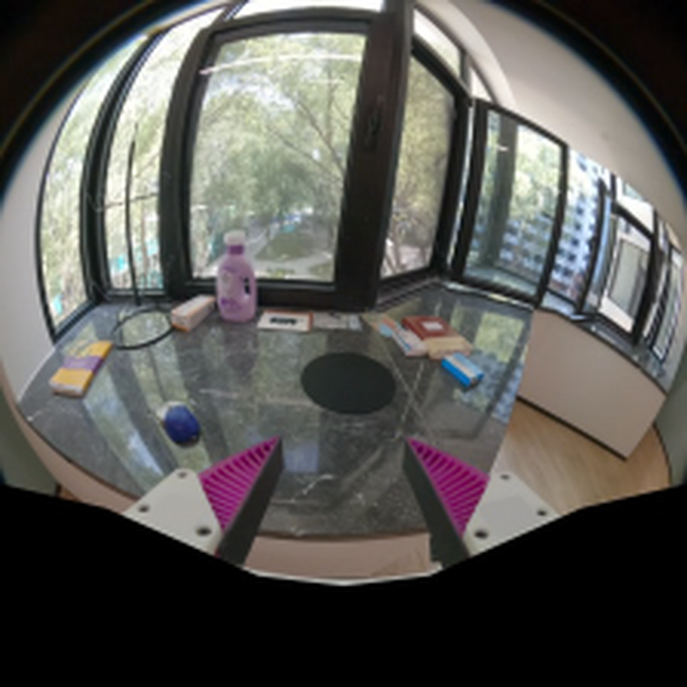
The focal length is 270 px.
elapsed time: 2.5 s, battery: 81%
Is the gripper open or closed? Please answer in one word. Open
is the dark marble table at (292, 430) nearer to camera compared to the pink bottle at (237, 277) Yep
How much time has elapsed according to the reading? 2.5 s
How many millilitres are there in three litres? 3000 millilitres
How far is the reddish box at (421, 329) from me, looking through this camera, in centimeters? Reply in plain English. 81.6 cm or so.
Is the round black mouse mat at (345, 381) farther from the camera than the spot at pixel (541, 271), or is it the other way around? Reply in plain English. The farther one is the spot at pixel (541, 271).
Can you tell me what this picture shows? A gripper reaches over a dark marble surface by some windows, with a bottle, small boxes and other items on it.
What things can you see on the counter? A bottle, small boxes, a round black mat, a blue object and a black ring
